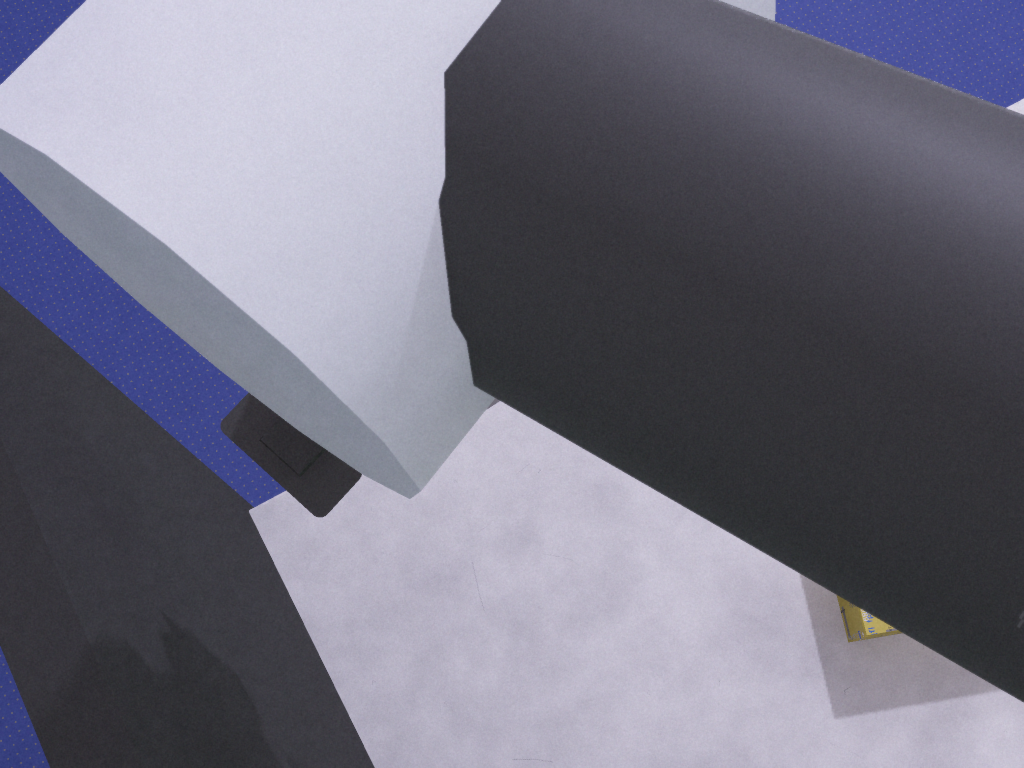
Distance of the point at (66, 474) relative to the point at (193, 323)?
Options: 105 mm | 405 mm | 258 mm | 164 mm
164 mm
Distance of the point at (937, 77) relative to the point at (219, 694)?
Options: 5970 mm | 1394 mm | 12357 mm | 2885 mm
1394 mm
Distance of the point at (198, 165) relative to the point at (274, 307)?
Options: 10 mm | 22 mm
22 mm
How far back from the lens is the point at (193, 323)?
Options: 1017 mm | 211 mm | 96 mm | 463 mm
211 mm
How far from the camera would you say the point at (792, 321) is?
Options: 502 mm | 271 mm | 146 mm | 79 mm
146 mm
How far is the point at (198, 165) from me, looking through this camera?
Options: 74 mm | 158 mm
158 mm
